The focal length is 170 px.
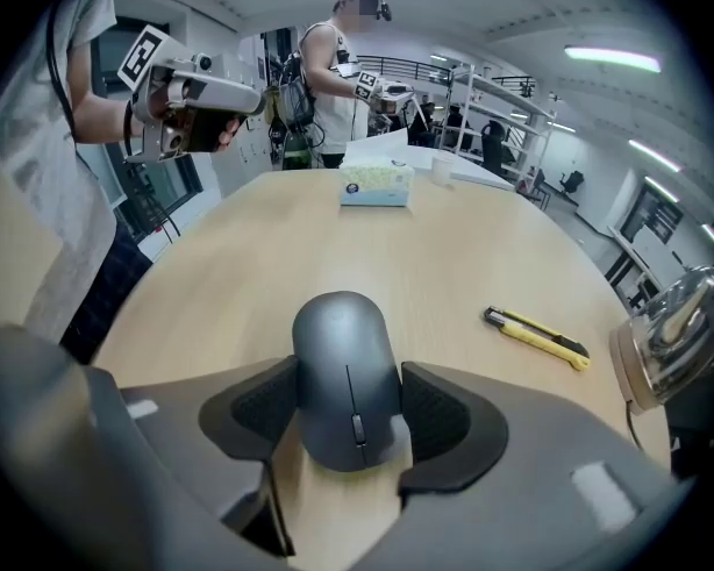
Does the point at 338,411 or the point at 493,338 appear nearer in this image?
the point at 338,411

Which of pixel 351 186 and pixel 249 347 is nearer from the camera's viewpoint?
pixel 249 347

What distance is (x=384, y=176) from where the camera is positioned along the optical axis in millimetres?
271

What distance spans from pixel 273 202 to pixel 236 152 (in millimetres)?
1938

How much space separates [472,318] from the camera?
16.7 centimetres

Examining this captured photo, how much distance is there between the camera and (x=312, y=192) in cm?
37.6

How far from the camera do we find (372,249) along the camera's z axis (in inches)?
9.30

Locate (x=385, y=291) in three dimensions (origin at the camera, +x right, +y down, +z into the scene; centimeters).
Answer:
(3.1, 0.6, 19.0)

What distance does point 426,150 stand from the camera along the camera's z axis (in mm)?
940

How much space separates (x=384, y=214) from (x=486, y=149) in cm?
159.6

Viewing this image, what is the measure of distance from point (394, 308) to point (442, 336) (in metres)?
0.054

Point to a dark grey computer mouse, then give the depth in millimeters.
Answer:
[341, 356], 88 millimeters

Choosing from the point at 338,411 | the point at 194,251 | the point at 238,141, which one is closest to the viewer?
the point at 338,411

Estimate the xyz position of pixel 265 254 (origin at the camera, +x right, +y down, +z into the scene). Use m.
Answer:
(-0.129, -0.043, 0.227)

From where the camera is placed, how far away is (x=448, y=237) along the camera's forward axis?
262 mm

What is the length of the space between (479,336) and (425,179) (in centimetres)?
49.7

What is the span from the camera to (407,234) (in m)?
0.263

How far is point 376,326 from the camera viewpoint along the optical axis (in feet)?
0.337
